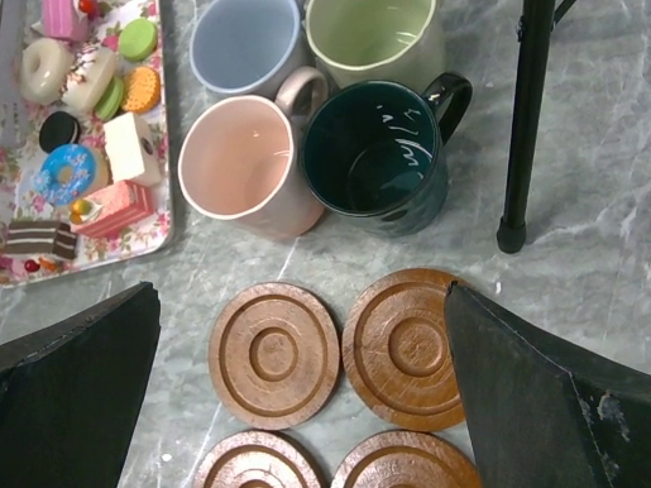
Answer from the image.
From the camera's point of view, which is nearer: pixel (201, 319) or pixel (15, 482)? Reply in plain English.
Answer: Closer: pixel (15, 482)
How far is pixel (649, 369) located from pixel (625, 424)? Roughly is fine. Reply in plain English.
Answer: Roughly 30 cm.
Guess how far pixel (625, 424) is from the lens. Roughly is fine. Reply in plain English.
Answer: Estimated at 6 cm.
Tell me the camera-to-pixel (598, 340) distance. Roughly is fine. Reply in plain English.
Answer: Its depth is about 32 cm.
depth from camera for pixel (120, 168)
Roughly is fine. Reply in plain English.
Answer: It's roughly 44 cm from the lens.
